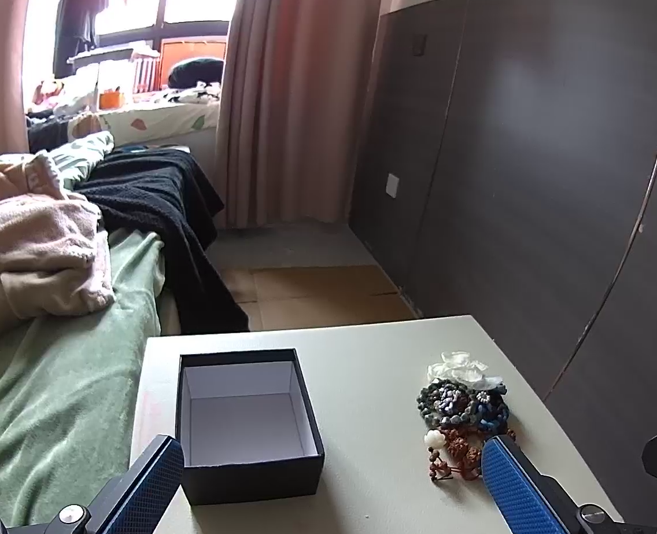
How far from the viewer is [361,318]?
1235 mm

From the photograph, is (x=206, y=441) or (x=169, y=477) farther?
(x=206, y=441)

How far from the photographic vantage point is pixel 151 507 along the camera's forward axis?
69 millimetres

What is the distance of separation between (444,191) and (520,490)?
1144mm

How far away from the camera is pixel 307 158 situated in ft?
5.468

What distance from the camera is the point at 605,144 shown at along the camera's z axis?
1.777ft

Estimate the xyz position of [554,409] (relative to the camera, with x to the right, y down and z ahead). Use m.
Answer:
(0.531, 0.305, 0.657)

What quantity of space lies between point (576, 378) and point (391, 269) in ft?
3.088

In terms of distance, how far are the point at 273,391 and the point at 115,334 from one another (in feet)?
0.754

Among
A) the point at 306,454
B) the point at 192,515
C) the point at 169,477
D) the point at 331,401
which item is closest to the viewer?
the point at 169,477

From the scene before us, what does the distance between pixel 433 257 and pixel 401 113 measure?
2.067 ft

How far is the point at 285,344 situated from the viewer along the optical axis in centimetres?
40.0

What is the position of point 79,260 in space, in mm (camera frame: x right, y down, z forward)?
(-353, -27, 420)

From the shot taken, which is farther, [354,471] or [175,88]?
[175,88]

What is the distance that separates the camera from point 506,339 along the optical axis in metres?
0.839

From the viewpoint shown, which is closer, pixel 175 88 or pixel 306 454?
pixel 306 454

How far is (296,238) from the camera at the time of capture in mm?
1732

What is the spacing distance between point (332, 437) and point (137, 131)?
1.671 metres

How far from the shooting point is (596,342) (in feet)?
1.871

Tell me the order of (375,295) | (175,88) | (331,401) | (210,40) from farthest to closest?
(210,40), (175,88), (375,295), (331,401)

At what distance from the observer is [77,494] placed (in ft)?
0.639

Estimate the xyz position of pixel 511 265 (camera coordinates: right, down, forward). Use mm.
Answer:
(468, -21, 834)

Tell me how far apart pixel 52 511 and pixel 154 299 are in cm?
38.2
